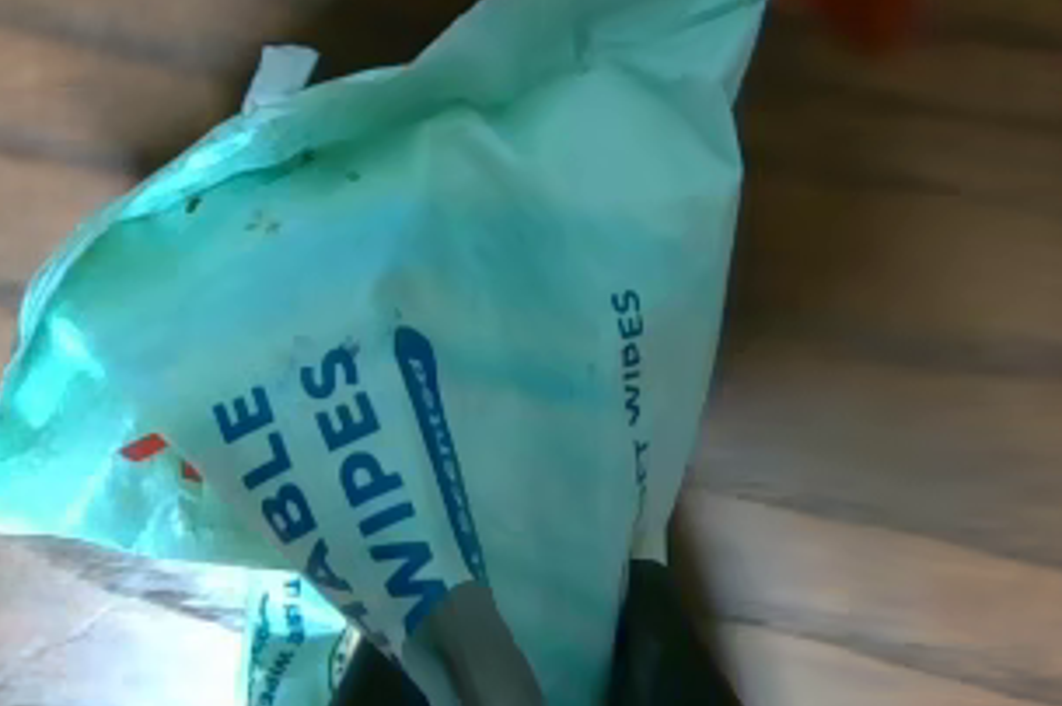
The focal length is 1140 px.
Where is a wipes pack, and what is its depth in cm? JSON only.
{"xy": [354, 386], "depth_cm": 7.8}
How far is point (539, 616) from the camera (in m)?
0.082
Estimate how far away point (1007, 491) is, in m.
0.114
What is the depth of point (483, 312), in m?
0.082
